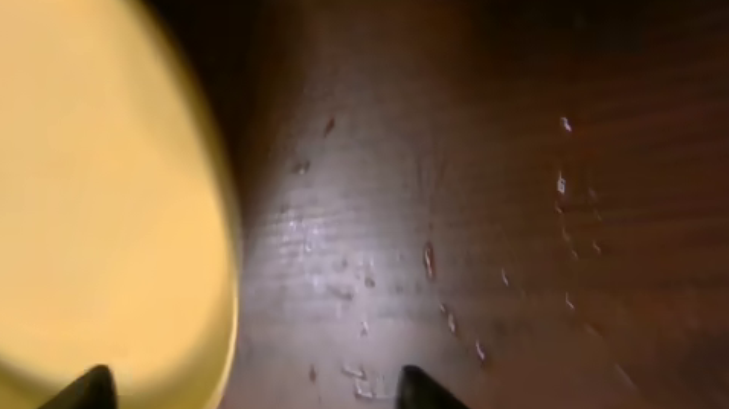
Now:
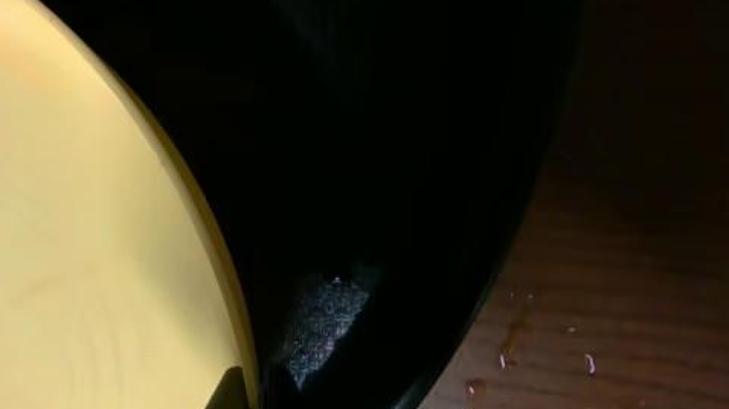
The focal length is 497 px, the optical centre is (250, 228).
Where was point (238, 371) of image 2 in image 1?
on the gripper
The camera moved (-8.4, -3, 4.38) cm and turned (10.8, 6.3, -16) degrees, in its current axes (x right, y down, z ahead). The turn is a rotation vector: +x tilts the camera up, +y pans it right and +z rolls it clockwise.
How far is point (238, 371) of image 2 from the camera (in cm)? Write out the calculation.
Match in image 1: it moves with the camera, so can't triangulate
Depth ≈ 8.9 cm
